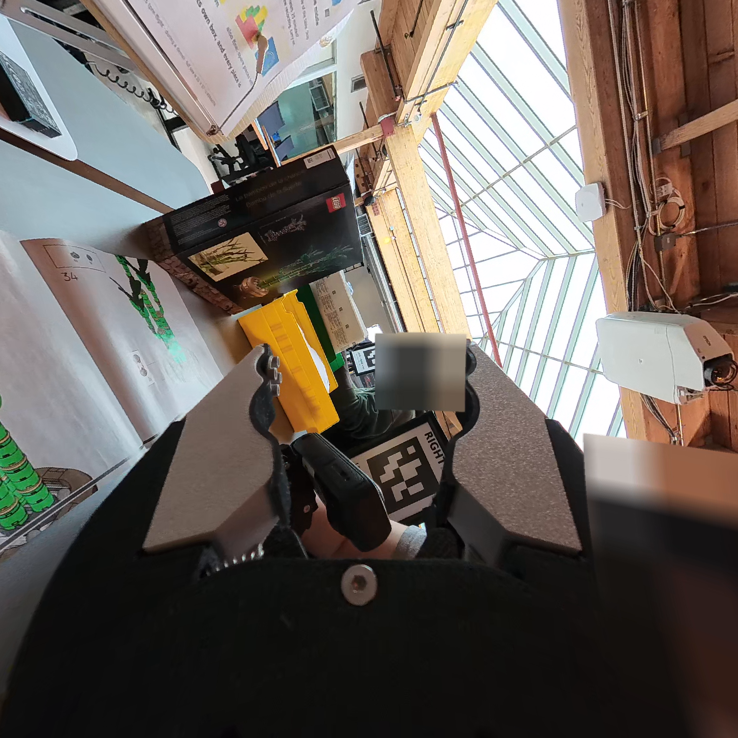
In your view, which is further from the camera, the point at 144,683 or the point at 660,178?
the point at 660,178

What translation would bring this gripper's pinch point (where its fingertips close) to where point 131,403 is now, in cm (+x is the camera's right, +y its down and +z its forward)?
(-19.9, 4.3, 10.7)

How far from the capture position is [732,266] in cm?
212.0

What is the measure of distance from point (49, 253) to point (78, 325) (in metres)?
0.06

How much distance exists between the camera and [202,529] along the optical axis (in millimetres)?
62

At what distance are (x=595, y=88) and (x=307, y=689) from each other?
3.04m

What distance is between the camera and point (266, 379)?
0.11 metres

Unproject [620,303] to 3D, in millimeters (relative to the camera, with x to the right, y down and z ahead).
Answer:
(1953, -513, 2408)

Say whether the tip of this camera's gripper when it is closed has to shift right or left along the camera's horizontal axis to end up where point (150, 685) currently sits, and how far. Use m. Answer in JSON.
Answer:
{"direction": "left", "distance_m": 0.028}

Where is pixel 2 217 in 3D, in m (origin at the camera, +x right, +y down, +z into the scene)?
(-0.255, -0.106, 0.216)

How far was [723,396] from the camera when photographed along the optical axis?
2485mm

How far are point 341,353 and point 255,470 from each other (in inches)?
40.56

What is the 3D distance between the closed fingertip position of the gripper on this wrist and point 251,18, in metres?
0.32

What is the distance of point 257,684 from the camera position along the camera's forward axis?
0.04m

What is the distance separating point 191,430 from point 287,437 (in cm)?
55.8

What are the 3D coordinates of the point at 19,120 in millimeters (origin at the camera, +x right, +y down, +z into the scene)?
(-282, -200, 250)

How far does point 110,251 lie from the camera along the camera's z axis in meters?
0.31

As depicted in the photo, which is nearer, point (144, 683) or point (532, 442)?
point (144, 683)

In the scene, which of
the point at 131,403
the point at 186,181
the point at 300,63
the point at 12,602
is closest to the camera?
the point at 12,602

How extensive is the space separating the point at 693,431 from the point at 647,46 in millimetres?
2862

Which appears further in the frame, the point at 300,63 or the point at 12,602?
the point at 300,63

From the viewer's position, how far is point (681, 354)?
177.5 centimetres

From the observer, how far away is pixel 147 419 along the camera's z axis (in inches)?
10.63

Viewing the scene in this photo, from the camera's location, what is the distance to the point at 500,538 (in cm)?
6.2

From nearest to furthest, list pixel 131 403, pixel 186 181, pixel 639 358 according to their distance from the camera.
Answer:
pixel 131 403 → pixel 186 181 → pixel 639 358

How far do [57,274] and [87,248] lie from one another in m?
0.05

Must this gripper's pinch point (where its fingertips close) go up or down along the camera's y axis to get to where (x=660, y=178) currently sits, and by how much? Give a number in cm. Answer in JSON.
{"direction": "up", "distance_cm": 129.0}
